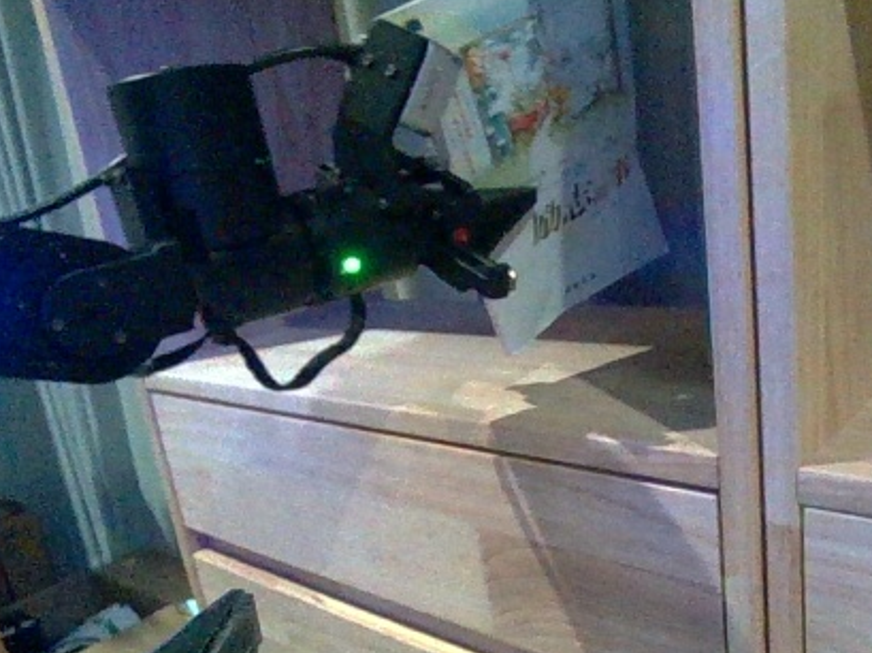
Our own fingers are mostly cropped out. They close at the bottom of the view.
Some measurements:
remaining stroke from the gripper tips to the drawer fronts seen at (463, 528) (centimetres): 35.9
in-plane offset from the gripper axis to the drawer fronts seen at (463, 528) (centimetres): left 5.0 and down 25.2
